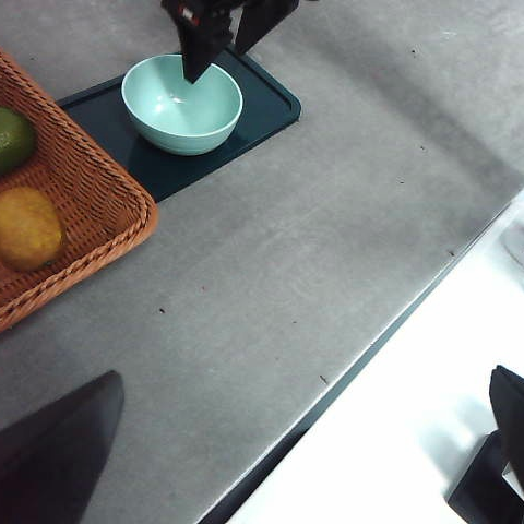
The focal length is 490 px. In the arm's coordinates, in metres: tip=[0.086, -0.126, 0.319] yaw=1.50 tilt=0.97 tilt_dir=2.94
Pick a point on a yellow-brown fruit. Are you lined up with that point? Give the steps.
Yellow-brown fruit: pixel (23, 228)
Spot straight below the gripper: below the image
Error right in the image ≈ -0.188 m
Error up in the image ≈ 0.202 m
Image right, in the arm's axes = (cos(yaw), sin(yaw)) = (cos(1.50), sin(1.50)) = (0.071, 0.997)
Image up, in the arm's axes = (-sin(yaw), cos(yaw)) = (-0.997, 0.071)
Move = error right × image right + error up × image up = -0.188 × (0.071, 0.997) + 0.202 × (-0.997, 0.071) = (-0.215, -0.173) m
Goal = tip + move = (0.086, -0.126) + (-0.215, -0.173) = (-0.129, -0.299) m
Distance to move = √((-0.215)² + (-0.173)²) = 0.276 m
Lined up (within 0.02 m)? 0.276 ≥ 0.02, so no
